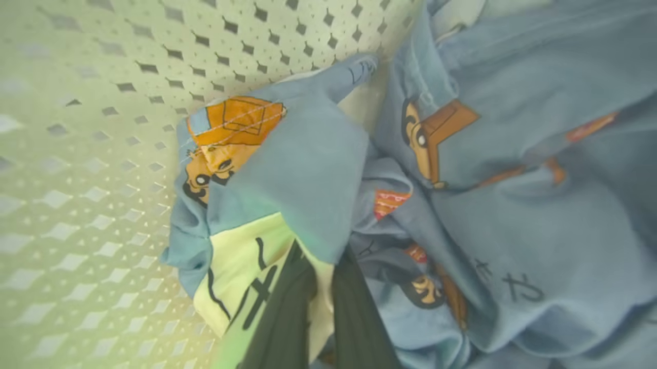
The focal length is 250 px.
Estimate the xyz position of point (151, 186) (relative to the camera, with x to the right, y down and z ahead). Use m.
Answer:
(-0.097, 0.006, 0.139)

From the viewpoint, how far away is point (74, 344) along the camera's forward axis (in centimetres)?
9.7

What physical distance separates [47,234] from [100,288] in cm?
3.4

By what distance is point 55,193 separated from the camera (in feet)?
0.320

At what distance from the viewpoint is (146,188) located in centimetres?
13.7

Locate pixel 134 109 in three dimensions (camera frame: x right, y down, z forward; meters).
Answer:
(-0.081, -0.028, 0.104)

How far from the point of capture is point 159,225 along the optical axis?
0.147 meters

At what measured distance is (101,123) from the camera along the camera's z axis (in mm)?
100

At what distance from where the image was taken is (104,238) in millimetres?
118

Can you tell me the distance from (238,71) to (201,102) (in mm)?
26

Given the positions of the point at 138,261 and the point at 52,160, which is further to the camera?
the point at 138,261

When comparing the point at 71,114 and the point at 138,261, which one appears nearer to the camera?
the point at 71,114

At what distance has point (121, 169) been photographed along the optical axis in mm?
122

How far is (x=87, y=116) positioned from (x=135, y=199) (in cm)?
5.4

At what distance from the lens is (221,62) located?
101 mm

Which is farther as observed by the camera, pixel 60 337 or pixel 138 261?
pixel 138 261

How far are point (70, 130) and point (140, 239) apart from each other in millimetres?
68
